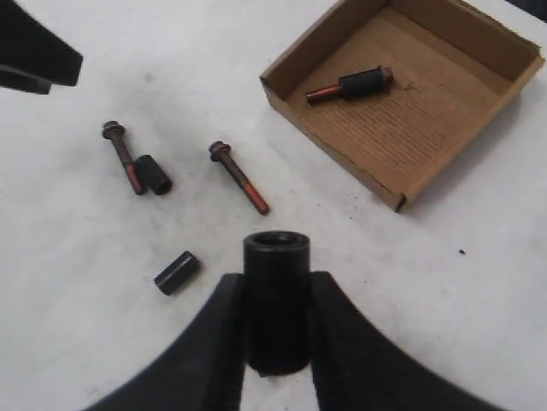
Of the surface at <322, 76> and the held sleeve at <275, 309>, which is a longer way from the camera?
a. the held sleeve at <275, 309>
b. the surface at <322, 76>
b
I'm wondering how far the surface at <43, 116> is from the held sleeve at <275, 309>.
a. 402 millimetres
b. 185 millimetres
a
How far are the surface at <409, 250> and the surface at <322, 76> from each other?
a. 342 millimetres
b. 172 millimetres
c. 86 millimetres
b
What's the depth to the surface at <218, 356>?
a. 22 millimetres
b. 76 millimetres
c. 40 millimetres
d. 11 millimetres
b
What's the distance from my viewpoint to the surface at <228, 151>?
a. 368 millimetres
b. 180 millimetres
a
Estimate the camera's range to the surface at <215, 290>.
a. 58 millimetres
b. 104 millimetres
b
